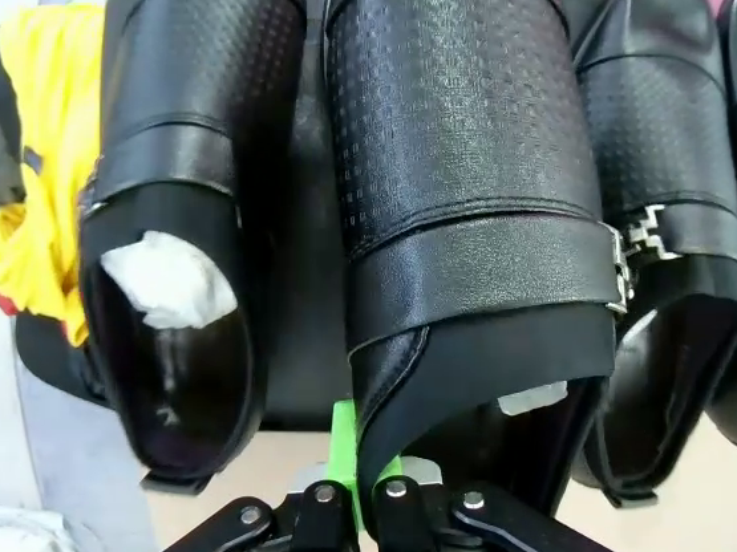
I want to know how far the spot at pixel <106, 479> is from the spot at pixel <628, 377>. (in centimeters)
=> 146.4 cm
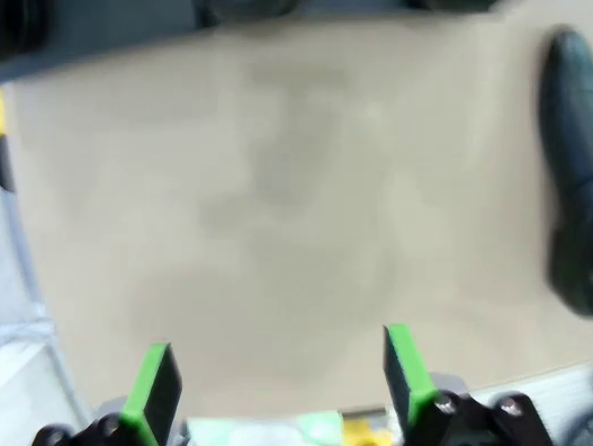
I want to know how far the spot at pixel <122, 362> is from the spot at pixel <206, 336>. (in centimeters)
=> 11.3 cm
